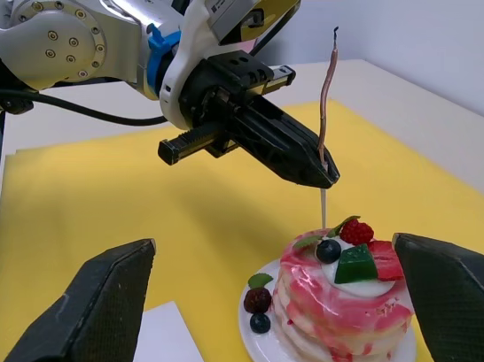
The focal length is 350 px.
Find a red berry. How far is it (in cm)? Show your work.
Pixel: (355, 234)
Edges: (342, 226), (370, 239)
Size in the image = √((370 − 342)² + (239 − 226)²) = 31 px
Physical size ≈ 1.8 cm
Depth = focal length × physical size ÷ size in the image = 350 × 1.8 ÷ 31 = 20.3 cm
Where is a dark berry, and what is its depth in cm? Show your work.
Pixel: (328, 252)
Edges: (316, 251), (340, 251)
Size in the image = 340 − 316 = 24 px
Physical size ≈ 1.4 cm
Depth = focal length × physical size ÷ size in the image = 350 × 1.4 ÷ 24 = 20.4 cm
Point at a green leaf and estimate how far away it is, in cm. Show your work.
Pixel: (259, 281)
Edges: (249, 282), (272, 278)
Size in the image = √((272 − 249)² + (282 − 278)²) = 23 px
Physical size ≈ 1.8 cm
Depth = focal length × physical size ÷ size in the image = 350 × 1.8 ÷ 23 = 27.4 cm
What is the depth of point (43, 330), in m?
0.06
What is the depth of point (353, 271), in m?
0.19
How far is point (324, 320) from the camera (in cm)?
19.2
